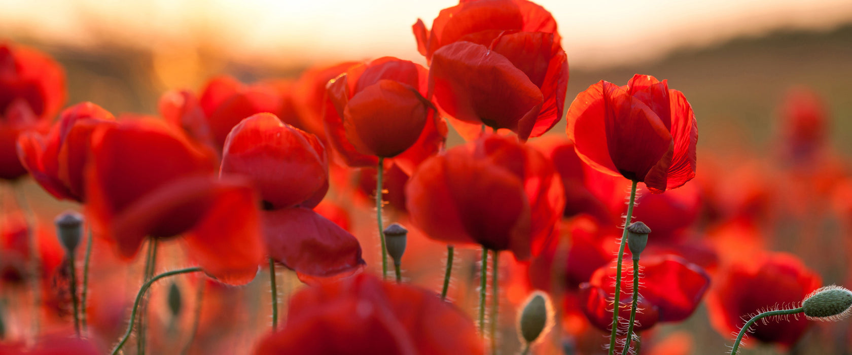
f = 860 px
> need distance the green poppy stem located at <379, 214> to the green seed pod located at <535, 317>
Use inches. Roughly is fine. Say it as you would aloud.
Three inches
> Would a 1 inch slot accommodate the green seed pod located at <535, 317> widthwise? (Y/N)
Y
> Where along the depth axis is the green seed pod located at <535, 317>, counting from the camera? Use inches. Roughly is fine. Say it as you would aloud.
Fourteen inches
